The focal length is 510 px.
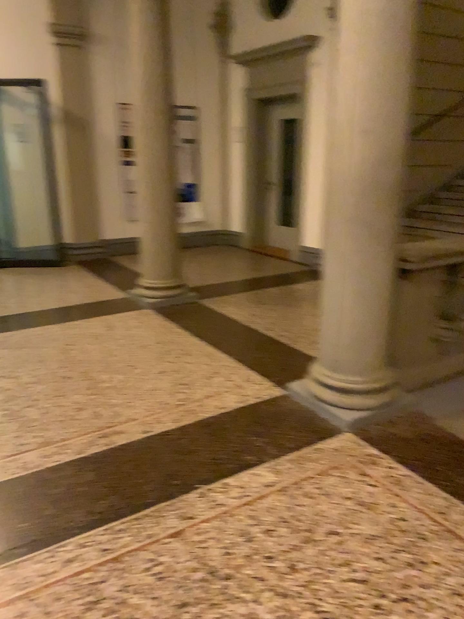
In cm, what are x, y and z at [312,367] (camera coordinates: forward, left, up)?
(331, -52, -42)

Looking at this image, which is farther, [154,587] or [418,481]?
[418,481]

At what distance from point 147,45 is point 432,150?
3076 millimetres

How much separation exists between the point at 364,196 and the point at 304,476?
1412 mm

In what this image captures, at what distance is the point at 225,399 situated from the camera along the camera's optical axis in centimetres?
314

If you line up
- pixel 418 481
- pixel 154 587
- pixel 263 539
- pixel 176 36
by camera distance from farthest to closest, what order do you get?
pixel 176 36 > pixel 418 481 > pixel 263 539 > pixel 154 587

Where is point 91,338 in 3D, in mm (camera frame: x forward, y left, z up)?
(4164, 1128, -290)

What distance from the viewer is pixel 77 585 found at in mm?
1798

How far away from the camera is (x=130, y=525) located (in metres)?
2.08

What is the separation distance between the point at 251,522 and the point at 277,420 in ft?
2.76

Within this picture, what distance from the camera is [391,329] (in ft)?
9.23

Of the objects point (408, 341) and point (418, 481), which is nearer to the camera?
point (418, 481)

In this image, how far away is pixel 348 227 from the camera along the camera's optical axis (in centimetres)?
269

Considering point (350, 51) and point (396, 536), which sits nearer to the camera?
point (396, 536)

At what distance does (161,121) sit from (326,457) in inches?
135

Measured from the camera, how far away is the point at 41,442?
8.82 ft

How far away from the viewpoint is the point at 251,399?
3.13 meters

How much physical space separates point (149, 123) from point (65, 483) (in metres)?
3.46

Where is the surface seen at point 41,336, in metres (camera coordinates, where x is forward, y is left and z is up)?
(4.24, 1.57, -0.28)

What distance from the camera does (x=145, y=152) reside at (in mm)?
4848

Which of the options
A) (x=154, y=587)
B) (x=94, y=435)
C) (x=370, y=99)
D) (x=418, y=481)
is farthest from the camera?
(x=94, y=435)

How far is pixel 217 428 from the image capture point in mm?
2814

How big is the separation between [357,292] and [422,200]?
0.57 metres
